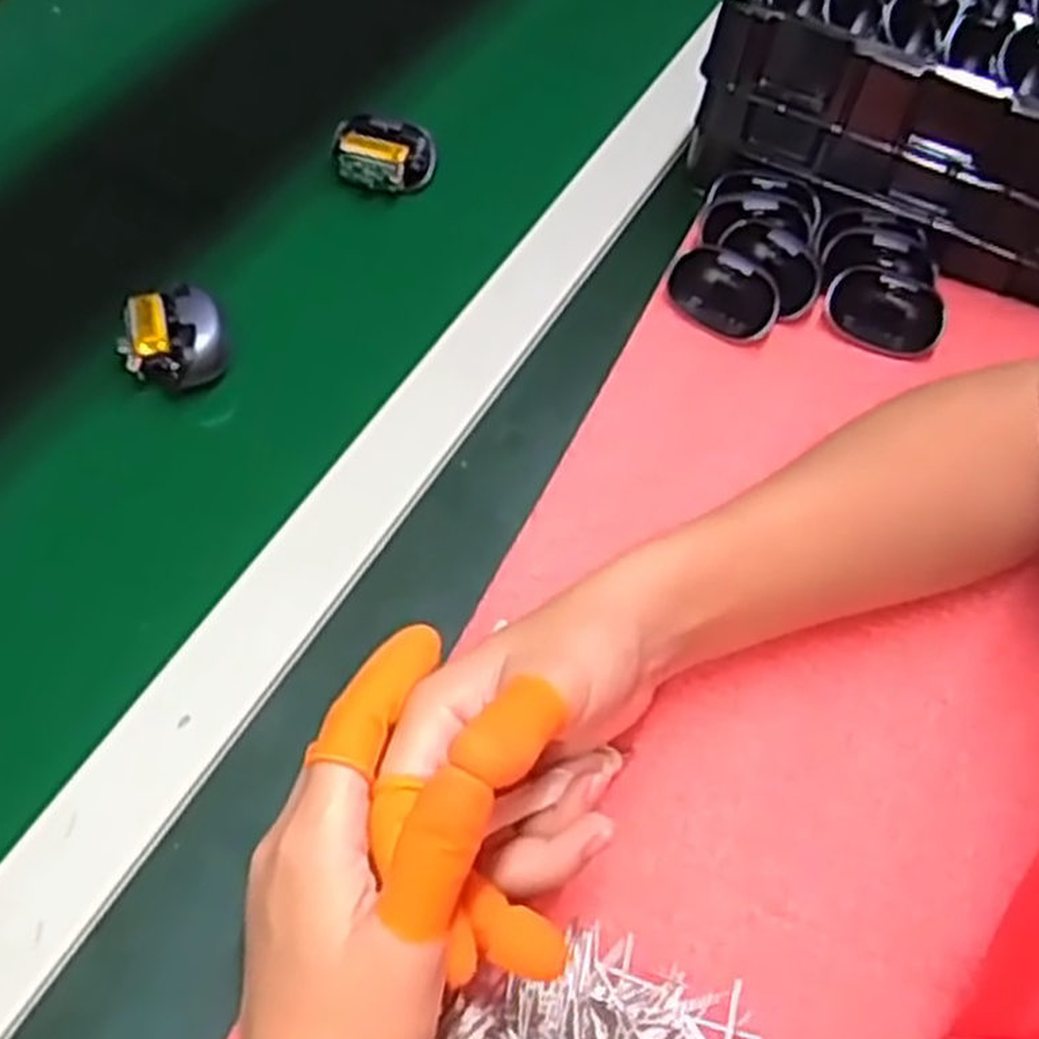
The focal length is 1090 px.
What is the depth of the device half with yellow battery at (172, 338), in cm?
52.5
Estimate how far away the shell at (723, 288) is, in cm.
55.1
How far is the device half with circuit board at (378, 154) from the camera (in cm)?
61.9
